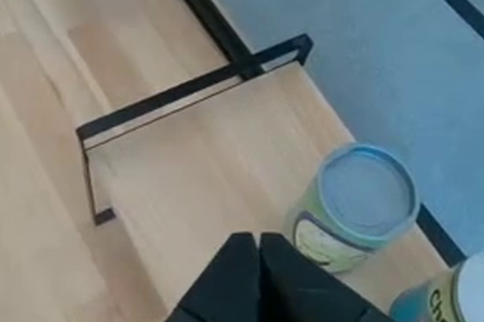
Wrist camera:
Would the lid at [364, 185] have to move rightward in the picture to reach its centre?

No.

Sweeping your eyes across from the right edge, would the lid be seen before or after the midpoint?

Before.

